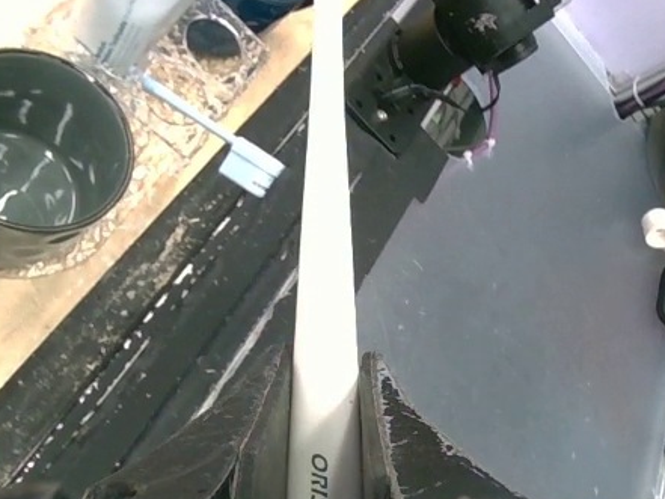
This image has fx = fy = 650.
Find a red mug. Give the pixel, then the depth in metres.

No red mug in view, so I can't say.

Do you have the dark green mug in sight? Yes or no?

Yes

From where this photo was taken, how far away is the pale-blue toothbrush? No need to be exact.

Around 0.33 metres

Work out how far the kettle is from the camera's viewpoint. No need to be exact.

No kettle in view, so I can't say.

